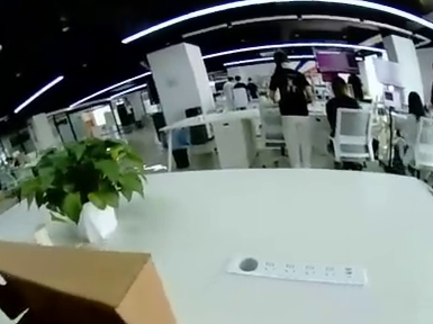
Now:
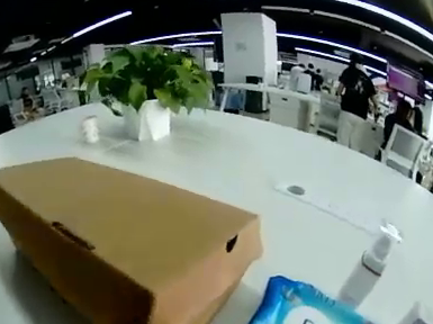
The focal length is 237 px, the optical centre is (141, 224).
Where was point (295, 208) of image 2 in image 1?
[249, 288]
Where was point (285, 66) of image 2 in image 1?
[218, 86]
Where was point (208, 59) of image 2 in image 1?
[146, 101]
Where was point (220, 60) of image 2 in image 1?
[157, 101]
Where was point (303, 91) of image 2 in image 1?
[241, 107]
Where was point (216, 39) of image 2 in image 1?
[148, 81]
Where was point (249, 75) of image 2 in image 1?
[187, 109]
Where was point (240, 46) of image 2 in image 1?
[171, 82]
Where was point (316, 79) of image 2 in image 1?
[250, 88]
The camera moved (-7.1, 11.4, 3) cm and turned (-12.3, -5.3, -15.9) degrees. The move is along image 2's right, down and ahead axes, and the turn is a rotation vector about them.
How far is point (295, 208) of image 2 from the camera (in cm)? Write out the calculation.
Match in image 1: (249, 288)
Lens distortion: too large to triangulate
Depth ~ 35.3 cm
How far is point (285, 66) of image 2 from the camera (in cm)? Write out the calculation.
Match in image 1: (218, 86)
Lens distortion: too large to triangulate
Depth ~ 422.2 cm
